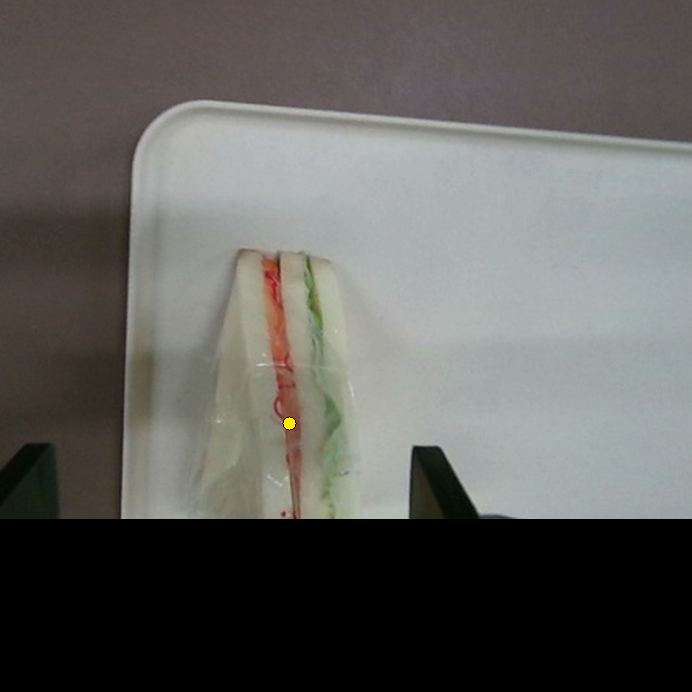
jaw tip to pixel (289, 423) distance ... 9 cm
